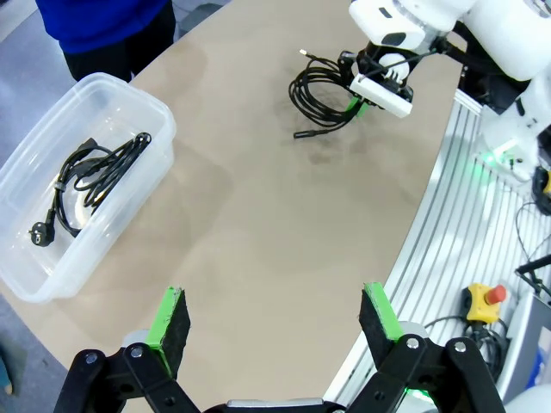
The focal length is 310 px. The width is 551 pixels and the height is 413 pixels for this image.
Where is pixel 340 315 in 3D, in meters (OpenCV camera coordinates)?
(0.097, 0.151, 0.435)

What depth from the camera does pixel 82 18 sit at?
1.631 feet

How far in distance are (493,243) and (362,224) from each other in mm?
455

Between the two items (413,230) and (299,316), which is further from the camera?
(413,230)

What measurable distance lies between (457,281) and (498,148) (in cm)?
41.9

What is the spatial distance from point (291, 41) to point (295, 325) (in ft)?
1.877

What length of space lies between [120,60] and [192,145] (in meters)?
0.458

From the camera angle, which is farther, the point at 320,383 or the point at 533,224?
the point at 533,224

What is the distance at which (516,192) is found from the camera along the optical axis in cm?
71.9

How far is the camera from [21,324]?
1.112m

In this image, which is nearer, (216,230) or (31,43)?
(216,230)

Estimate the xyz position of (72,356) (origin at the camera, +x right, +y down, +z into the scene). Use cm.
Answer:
(-30.9, 22.1, 37.2)

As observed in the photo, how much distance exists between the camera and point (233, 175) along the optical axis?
495 mm

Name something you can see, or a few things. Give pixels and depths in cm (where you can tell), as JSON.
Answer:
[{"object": "red stop button", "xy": [492, 296], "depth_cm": 51.8}, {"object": "clear plastic bin", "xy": [34, 276]}]

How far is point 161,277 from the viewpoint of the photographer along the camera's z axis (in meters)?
0.430

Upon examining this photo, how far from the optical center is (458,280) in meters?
0.616

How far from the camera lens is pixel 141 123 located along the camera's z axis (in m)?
0.464

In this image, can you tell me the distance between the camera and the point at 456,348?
0.087 metres
